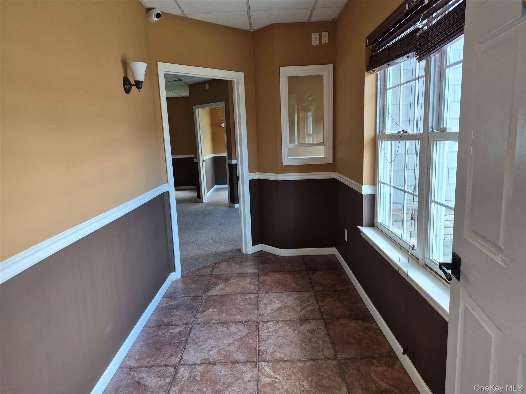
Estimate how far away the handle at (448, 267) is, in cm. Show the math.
Endpoints: (453, 252), (449, 282)
Actual size ≈ 10.5 cm
Apparent size = √((453 − 449)² + (282 − 252)²) = 30 px
Focal length ≈ 350 px
Depth = focal length × actual size / apparent size = 350 × 10.5 / 30 = 122.5 cm
